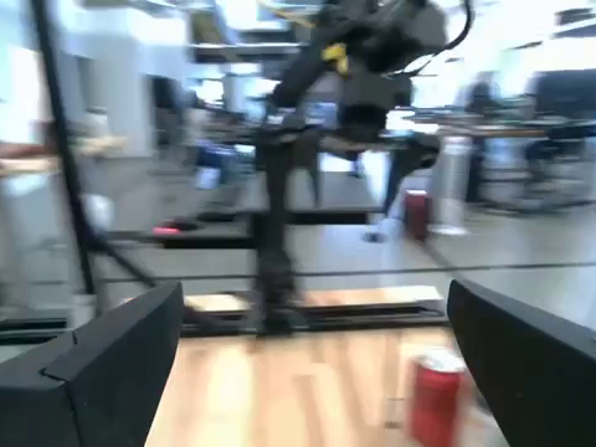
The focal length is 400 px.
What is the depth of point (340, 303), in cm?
93.4
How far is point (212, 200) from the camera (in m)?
1.475
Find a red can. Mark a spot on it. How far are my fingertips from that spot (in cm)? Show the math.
Where the fingertips would meet: pixel (321, 294), depth ≈ 10.9 cm
Red can: pixel (438, 366), depth ≈ 47.2 cm
Ahead = object depth - fingertip depth = 47.2 - 10.9 = 36.3 cm
Right of the fingertips ≈ 17.4 cm
Down from the fingertips ≈ 14.8 cm
Distance = √(ahead² + right² + down²) = √(36.3² + 17.4² + 14.8²) = 42.9 cm
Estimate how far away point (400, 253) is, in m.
3.336
